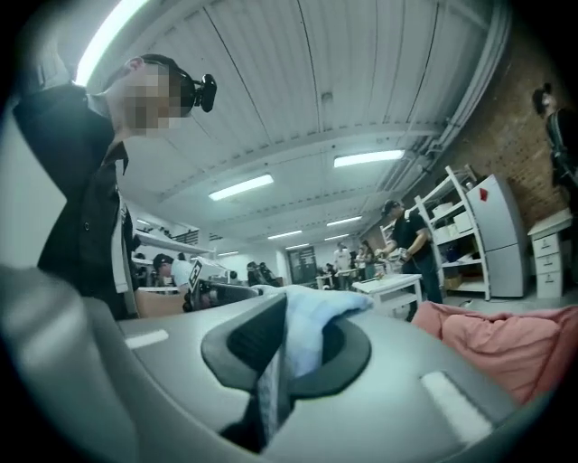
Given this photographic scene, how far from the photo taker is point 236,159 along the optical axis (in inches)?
75.99

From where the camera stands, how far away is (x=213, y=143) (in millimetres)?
1585

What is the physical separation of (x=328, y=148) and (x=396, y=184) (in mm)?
2074

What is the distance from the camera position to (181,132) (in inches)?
49.79

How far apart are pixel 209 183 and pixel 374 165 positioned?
330.3 cm

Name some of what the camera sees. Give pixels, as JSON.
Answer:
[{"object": "cloth", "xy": [302, 339]}]

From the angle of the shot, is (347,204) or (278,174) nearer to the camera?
(278,174)

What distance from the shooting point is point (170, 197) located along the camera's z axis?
85.68 inches

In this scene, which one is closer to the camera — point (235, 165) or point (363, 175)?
point (235, 165)

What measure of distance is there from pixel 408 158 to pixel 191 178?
4.084 metres

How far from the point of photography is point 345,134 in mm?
1647

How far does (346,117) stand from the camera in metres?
1.493

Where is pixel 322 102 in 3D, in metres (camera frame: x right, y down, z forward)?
(0.371, -1.512, 1.295)

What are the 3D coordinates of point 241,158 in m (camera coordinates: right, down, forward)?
(-0.790, -1.052, 1.909)

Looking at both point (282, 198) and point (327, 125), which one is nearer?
point (327, 125)

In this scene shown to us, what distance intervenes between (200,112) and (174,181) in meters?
1.514

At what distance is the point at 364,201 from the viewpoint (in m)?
3.989

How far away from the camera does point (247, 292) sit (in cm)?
17.2
